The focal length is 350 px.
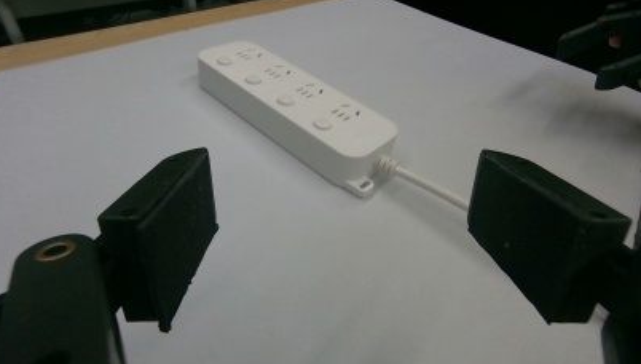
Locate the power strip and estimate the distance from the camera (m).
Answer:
[294,101], 0.292 m

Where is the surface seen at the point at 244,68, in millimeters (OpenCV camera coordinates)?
(-71, -107, 322)

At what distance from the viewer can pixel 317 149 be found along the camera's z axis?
0.858ft

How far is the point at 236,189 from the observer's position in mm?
251

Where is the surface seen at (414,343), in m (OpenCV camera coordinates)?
(0.051, 0.086, 0.183)

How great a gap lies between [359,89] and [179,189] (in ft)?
1.092

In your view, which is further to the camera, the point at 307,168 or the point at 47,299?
the point at 307,168

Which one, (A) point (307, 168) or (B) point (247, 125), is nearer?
(A) point (307, 168)

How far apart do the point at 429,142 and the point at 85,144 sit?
0.964 feet

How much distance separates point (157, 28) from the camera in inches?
18.86

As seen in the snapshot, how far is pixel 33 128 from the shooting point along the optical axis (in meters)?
0.269

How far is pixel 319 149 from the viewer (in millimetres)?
261

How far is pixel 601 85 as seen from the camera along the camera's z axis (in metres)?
0.319

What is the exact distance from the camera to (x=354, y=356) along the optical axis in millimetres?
174

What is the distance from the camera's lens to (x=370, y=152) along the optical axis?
25.5 cm

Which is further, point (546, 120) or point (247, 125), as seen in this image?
point (546, 120)

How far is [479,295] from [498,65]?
0.400m

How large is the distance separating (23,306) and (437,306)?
0.195 meters
